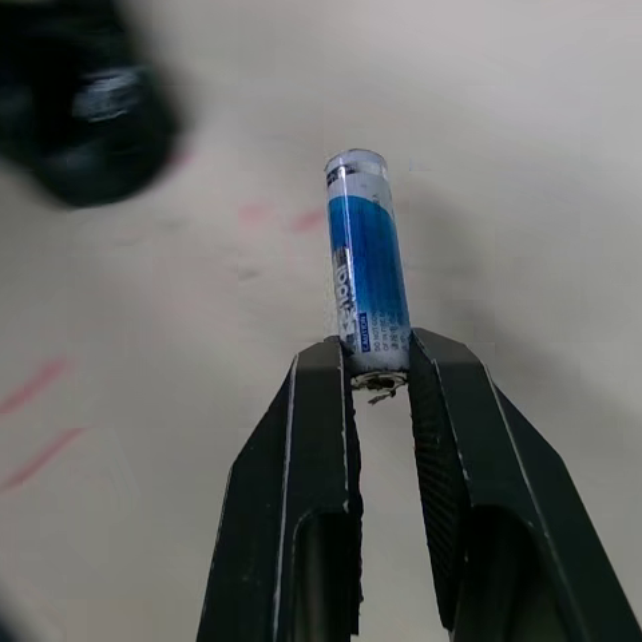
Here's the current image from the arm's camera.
[INFO] the battery observed depth: 4 inches
